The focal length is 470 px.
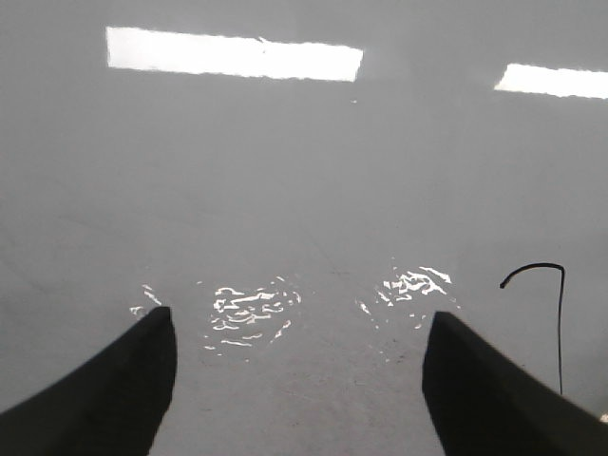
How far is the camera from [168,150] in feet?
0.79

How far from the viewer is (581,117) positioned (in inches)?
14.03

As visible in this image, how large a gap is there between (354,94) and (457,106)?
0.08 m

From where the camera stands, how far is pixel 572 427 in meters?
0.07

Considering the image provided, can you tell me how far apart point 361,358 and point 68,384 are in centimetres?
20.6

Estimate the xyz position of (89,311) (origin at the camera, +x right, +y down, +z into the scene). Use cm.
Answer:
(-9.9, 4.7, 21.7)

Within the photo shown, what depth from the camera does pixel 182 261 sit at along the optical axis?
235mm

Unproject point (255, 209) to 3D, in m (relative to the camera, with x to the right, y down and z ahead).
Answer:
(-0.027, 0.000, 0.252)

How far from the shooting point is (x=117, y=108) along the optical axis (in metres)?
0.23

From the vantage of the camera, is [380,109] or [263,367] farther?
[380,109]

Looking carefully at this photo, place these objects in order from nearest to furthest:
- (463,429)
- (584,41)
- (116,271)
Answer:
(463,429), (116,271), (584,41)

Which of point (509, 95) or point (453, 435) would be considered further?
point (509, 95)

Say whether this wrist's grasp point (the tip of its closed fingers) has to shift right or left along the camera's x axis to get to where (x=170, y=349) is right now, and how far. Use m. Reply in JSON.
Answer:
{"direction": "left", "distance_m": 0.029}

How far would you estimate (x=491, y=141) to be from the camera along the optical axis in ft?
1.05

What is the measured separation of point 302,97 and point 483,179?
5.30 inches

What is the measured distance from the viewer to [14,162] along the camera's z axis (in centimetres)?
21.4

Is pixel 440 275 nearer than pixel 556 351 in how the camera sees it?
Yes

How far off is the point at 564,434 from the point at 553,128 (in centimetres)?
32.4

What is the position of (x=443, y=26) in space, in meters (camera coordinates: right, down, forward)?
(0.093, -0.123, 0.316)

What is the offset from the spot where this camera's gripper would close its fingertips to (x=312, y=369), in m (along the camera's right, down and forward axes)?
(0.004, 0.053, 0.136)

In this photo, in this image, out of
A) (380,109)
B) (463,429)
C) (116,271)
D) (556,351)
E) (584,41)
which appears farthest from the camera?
(584,41)

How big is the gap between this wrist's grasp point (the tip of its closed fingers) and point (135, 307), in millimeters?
136

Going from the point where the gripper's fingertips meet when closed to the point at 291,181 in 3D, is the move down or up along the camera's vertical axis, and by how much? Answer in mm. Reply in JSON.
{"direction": "up", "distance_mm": 48}

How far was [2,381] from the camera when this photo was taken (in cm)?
20.2

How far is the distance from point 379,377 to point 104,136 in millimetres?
195

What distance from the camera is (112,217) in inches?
8.89

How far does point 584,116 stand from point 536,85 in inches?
1.98
